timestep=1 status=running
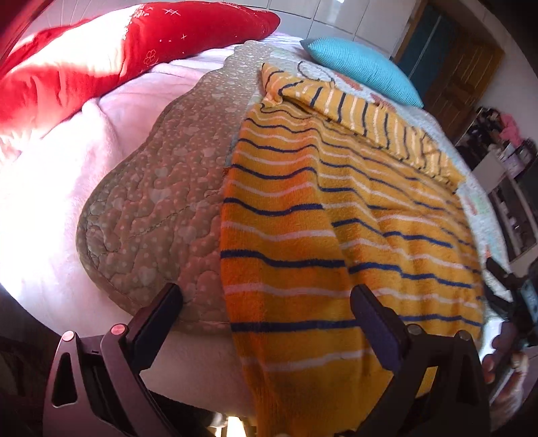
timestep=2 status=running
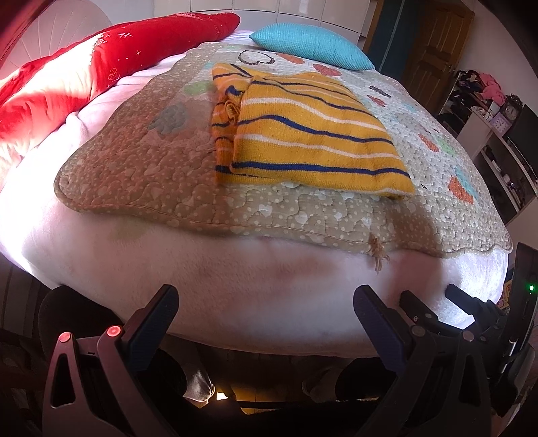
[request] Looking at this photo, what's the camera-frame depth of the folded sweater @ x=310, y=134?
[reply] Approximately 16.5 centimeters.
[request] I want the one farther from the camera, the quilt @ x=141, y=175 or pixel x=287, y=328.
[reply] The quilt @ x=141, y=175.
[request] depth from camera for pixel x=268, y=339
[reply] Approximately 13.9 centimeters.
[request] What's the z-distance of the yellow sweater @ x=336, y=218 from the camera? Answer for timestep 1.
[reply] Approximately 16.0 centimeters.
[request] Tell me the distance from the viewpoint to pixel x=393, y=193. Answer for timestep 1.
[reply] Approximately 21.1 centimeters.
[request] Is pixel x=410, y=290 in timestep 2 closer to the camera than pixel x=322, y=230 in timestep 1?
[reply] No.
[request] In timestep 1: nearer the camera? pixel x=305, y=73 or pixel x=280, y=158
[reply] Pixel x=280, y=158.
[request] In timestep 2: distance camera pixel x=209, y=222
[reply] Approximately 15.5 centimeters.
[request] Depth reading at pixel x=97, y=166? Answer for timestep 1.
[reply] Approximately 15.1 centimeters.
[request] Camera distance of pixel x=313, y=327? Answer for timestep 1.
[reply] Approximately 10.2 centimeters.
